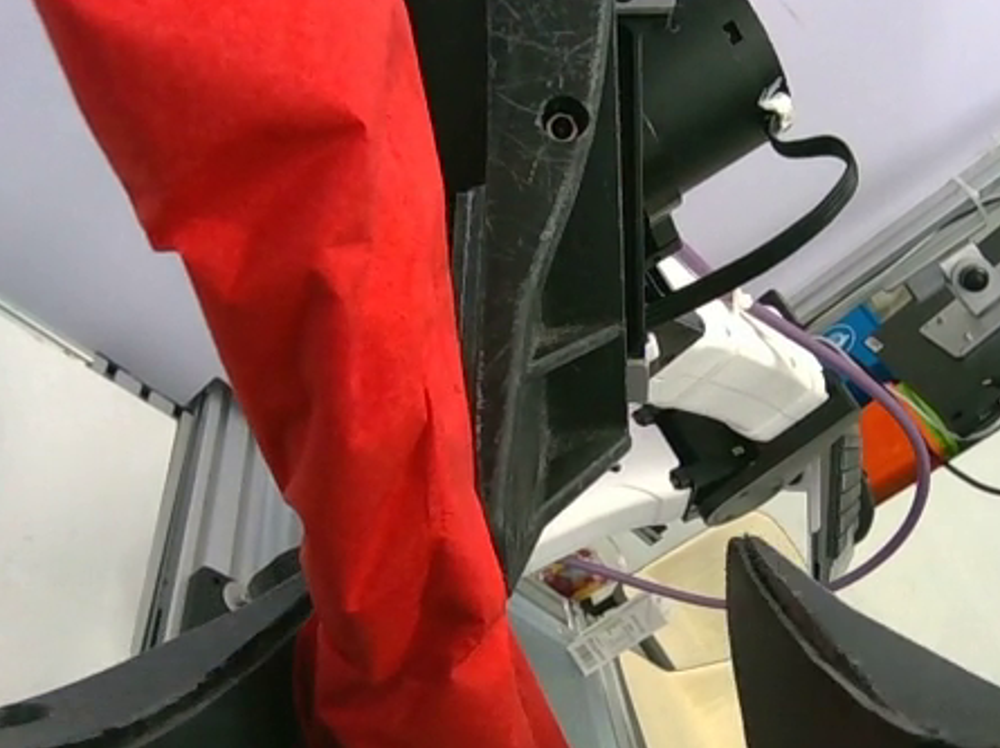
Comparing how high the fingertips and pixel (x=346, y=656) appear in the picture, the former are higher.
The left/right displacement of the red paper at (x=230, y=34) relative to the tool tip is 18 mm left.
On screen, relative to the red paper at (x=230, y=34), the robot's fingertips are lower.
